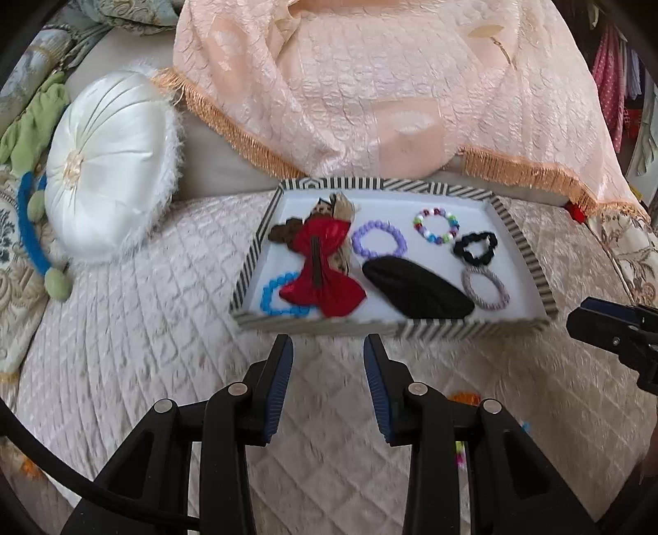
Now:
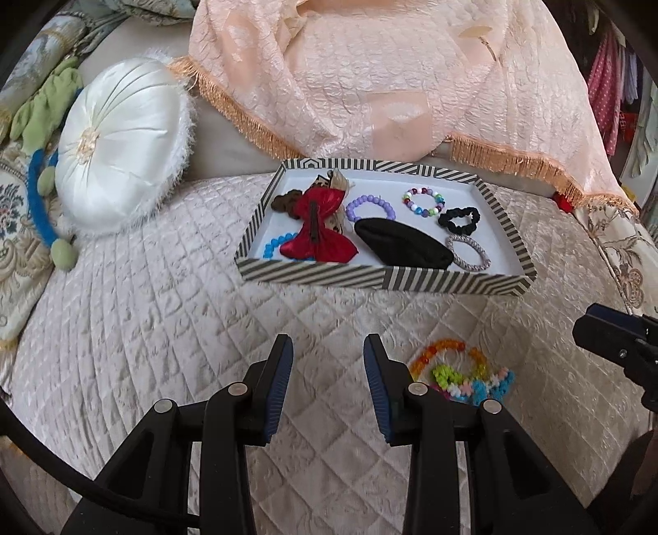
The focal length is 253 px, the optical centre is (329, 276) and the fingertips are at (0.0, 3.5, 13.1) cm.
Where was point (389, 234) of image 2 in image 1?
[401, 277]
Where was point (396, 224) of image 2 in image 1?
[409, 264]
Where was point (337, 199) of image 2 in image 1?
[341, 233]
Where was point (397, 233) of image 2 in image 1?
[410, 276]
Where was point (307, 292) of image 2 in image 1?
[311, 344]
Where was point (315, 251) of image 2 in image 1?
[319, 298]
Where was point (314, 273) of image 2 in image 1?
[318, 326]
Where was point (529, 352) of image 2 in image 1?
[544, 396]
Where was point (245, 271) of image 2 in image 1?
[243, 322]
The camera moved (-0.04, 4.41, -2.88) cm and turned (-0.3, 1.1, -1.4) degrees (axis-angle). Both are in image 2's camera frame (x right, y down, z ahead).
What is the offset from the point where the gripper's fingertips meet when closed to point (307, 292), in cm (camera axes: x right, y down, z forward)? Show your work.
Same point in image 1: (311, 344)
Lens distortion: small
Without the rotation = (311, 344) rotated by (0.3, -1.1, 1.4) degrees = (304, 342)
Disparity in y = 342 - 292 = 50 px
Pixels from centre = 342 - 276 = 66 px
Depth = (focal length * move down - pixels from centre * move ahead) / disparity = (253 * 4.41 - 66 * (-2.88)) / 50 = (1115.73 - (-190.08)) / 50 = 1305.81 / 50 = 26.1 cm
Right of the camera = (x - centre x) * depth / focal length = (307 - 329) * 26.1 / 253 = -2.3 cm
Down from the camera = (y - centre y) * depth / focal length = (292 - 276) * 26.1 / 253 = 1.7 cm
Offset = (right, down, depth) - fingertips = (-2.3, 1.7, 26.1) - (0.0, 3.5, 13.1) = (-2.3, -1.8, 13.0) cm
If I closed now, would that point be between the fingertips? no
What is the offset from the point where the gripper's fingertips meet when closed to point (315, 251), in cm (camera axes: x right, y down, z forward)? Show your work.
Same point in image 1: (319, 298)
Lens distortion: small
Without the rotation = (319, 298) rotated by (0.3, -1.1, 1.4) degrees = (314, 296)
Disparity in y = 296 - 251 = 45 px
Pixels from centre = 296 - 276 = 20 px
Depth = (focal length * move down - pixels from centre * move ahead) / disparity = (253 * 4.41 - 20 * (-2.88)) / 45 = (1115.73 - (-57.6)) / 45 = 1173.33 / 45 = 26.1 cm
Right of the camera = (x - centre x) * depth / focal length = (315 - 329) * 26.1 / 253 = -1.4 cm
Down from the camera = (y - centre y) * depth / focal length = (251 - 276) * 26.1 / 253 = -2.6 cm
Offset = (right, down, depth) - fingertips = (-1.4, -2.6, 26.1) - (0.0, 3.5, 13.1) = (-1.4, -6.1, 13.0) cm
If I closed now, would that point be between the fingertips? no
